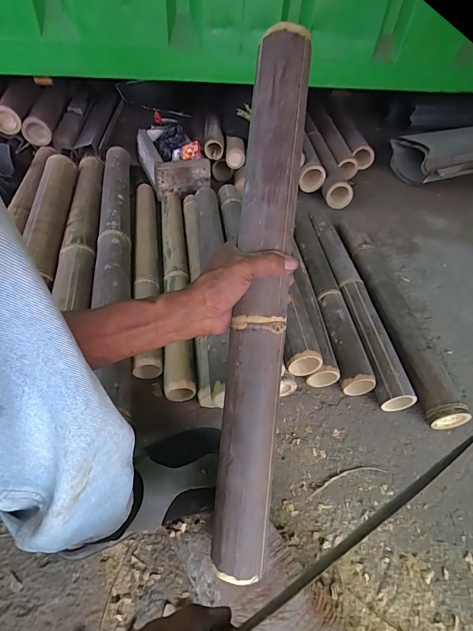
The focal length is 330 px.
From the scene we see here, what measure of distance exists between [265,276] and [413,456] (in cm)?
46.0

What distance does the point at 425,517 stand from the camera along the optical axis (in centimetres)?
52.2

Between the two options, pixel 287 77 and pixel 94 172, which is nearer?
pixel 287 77

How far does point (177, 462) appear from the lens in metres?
0.443

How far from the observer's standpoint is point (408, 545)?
19.44 inches

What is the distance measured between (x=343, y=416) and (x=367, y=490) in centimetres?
12.7

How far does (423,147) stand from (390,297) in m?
0.911

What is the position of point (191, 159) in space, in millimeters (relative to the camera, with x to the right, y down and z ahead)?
(-137, -479, 1020)

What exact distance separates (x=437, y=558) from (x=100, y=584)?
1.563 ft

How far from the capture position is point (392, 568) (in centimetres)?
47.4

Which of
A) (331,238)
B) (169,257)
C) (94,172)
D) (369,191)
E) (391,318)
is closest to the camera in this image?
(391,318)

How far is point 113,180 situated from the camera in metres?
0.989

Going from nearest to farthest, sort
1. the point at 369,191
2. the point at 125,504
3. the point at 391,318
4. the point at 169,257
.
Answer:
the point at 125,504 → the point at 391,318 → the point at 169,257 → the point at 369,191

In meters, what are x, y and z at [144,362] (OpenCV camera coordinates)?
(-0.165, 0.083, 0.598)

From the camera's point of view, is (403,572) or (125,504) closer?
(125,504)

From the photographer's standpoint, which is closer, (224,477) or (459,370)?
(224,477)

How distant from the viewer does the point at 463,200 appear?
1360 millimetres

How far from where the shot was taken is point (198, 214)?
0.867 metres

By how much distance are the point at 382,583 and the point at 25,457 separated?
50.1 cm

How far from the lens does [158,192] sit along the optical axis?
1047 millimetres

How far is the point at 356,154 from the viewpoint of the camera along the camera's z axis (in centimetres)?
142.4

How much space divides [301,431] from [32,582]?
43.7 cm

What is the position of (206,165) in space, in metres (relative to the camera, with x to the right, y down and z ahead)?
(-0.093, -0.462, 1.028)
